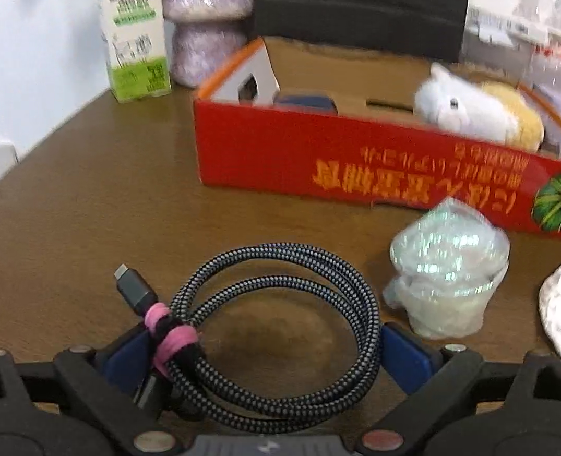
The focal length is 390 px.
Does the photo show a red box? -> Yes
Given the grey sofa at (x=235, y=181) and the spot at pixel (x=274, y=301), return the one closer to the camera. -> Not in the image
